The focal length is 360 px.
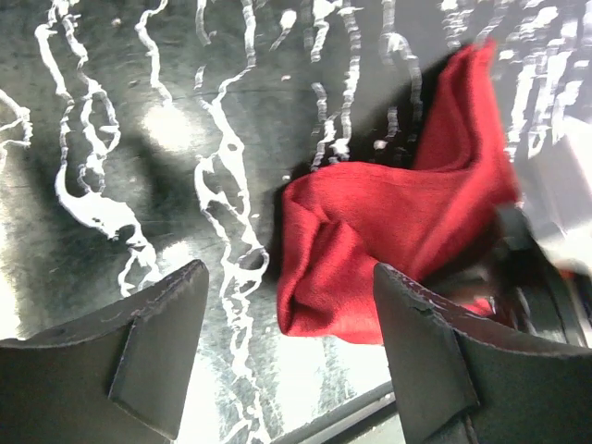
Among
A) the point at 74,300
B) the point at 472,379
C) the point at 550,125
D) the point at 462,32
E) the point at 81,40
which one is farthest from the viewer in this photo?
the point at 550,125

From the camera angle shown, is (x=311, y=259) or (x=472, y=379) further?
(x=311, y=259)

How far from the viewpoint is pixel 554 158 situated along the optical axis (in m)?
0.12

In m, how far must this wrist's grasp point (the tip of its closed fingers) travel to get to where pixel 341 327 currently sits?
0.05

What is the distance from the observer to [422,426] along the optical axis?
0.322 feet

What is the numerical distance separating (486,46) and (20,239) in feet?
0.94

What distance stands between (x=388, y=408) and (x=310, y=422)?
96 mm

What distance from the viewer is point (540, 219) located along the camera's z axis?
0.386ft

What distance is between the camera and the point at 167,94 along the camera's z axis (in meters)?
0.15

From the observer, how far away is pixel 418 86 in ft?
0.74

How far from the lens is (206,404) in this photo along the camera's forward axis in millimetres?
207

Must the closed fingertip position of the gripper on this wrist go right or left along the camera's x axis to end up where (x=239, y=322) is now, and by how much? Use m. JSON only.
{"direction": "left", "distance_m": 0.031}

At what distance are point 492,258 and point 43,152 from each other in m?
0.20

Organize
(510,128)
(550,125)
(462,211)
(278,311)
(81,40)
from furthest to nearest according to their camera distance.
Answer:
1. (550,125)
2. (510,128)
3. (462,211)
4. (278,311)
5. (81,40)

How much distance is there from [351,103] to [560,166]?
0.11 m

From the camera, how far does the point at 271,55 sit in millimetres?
169

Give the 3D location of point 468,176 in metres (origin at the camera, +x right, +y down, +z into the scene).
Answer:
(0.094, -0.027, 0.198)

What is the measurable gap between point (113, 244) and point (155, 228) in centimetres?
1.9

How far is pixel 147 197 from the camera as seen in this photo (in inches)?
6.19

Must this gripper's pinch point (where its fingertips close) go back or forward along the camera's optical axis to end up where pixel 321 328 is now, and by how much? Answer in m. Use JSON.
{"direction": "forward", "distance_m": 0.027}

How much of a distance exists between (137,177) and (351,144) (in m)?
0.12

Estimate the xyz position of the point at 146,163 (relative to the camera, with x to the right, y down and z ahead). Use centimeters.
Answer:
(-6.4, -2.7, 15.3)

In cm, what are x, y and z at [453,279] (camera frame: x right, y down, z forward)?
(8.9, 3.1, 20.5)

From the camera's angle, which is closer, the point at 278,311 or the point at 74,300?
the point at 74,300

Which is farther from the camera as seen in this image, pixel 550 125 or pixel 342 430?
pixel 550 125

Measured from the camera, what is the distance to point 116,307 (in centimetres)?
9.3

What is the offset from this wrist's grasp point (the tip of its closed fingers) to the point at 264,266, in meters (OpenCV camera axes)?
(-0.017, 0.004, 0.052)
